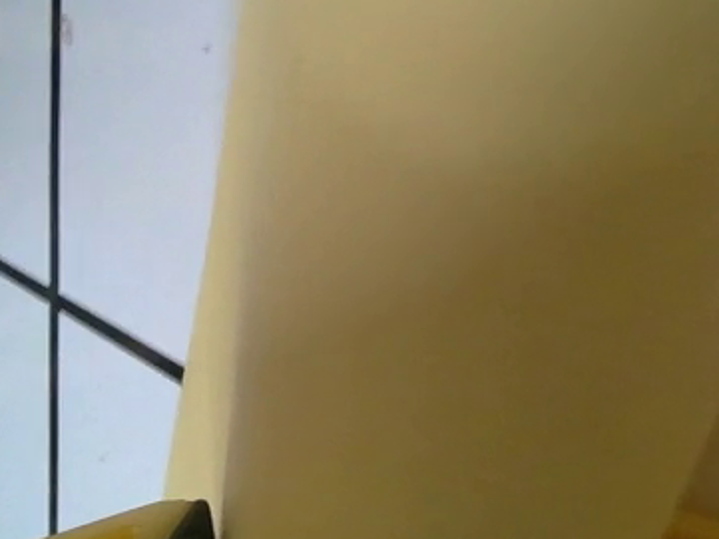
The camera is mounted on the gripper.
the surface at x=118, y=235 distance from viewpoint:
14.8cm
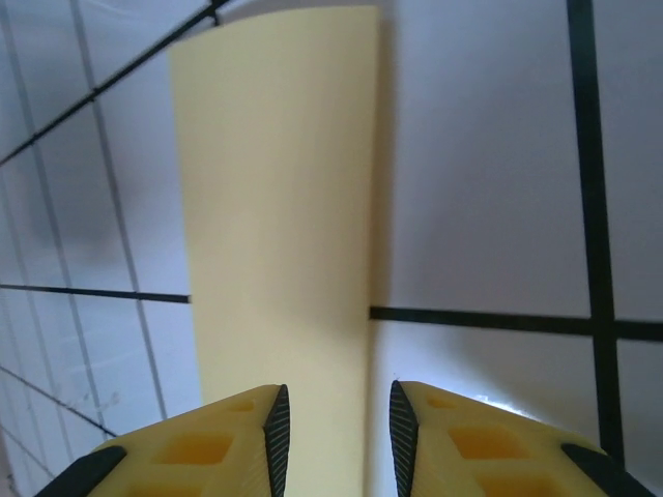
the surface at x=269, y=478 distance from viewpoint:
7.3cm
